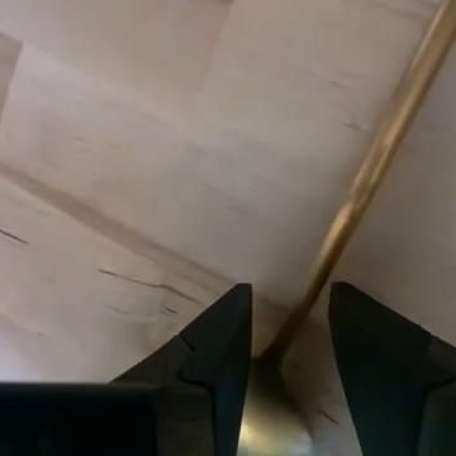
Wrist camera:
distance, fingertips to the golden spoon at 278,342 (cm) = 1.2
